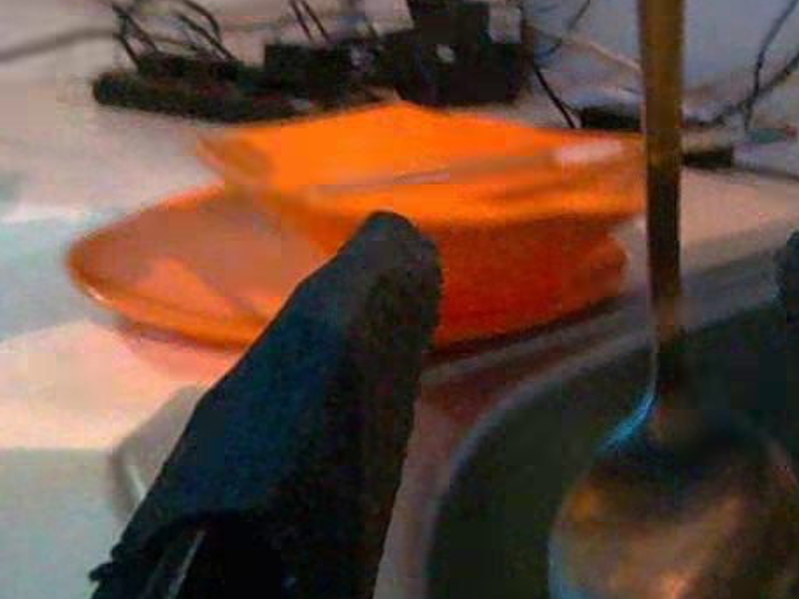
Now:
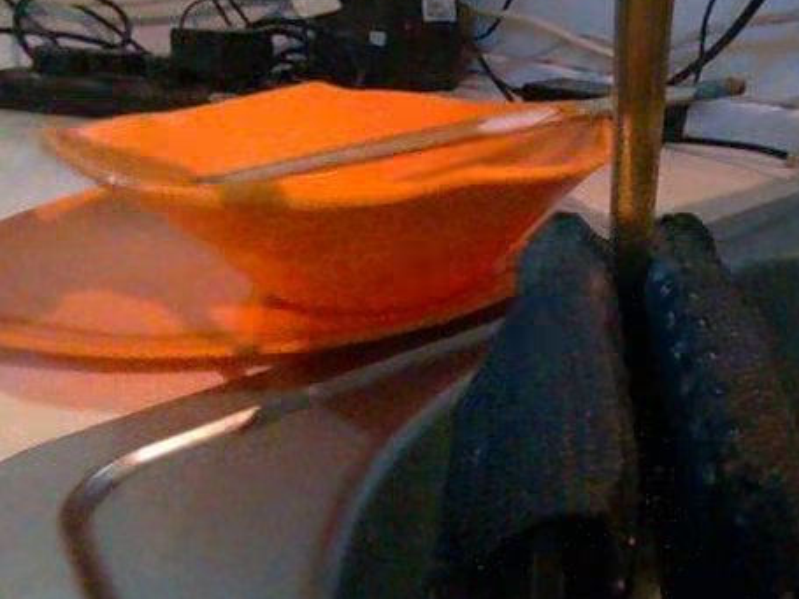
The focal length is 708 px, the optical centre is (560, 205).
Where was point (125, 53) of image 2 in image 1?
[217, 60]
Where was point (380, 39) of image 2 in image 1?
[447, 55]
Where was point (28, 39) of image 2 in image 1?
[132, 43]
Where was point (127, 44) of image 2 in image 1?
[217, 51]
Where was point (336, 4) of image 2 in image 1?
[409, 22]
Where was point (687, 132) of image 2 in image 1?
[737, 161]
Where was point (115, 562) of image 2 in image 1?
hidden
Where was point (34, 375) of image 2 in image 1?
[167, 350]
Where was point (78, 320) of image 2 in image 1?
[201, 306]
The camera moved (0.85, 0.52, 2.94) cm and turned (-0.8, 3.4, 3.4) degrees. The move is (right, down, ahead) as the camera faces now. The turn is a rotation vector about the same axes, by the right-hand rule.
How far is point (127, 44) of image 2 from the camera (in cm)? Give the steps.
Match in image 1: (217, 51)
Lens distortion: small
Without the rotation = (217, 51) rotated by (0.8, -3.4, -3.4) degrees = (153, 58)
Disparity in x = 153 − 127 = 26 px
Pixels from centre = 153 − 560 = -407 px
Depth = (focal length × move right − pixels from centre × move ahead) / disparity = (708 × 0.85 − (-407) × 2.94) / 26 = (601.8 − (-1196.58)) / 26 = 1798.38 / 26 = 69.2 cm
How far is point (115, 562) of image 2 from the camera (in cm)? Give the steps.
Match in image 1: hidden, so can't triangulate
Estimated depth ≈ 15.0 cm
